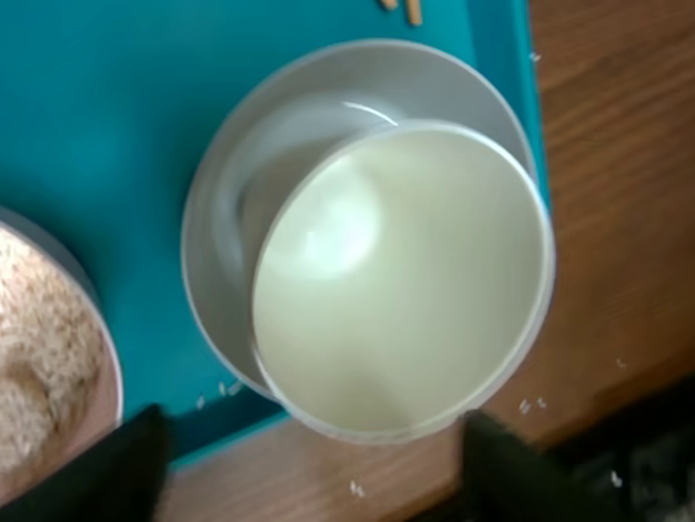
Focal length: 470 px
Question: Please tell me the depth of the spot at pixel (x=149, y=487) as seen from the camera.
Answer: Depth: 82 millimeters.

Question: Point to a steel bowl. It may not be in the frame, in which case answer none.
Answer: (x=228, y=218)

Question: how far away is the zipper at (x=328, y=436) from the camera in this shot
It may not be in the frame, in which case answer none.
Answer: none

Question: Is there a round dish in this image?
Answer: Yes.

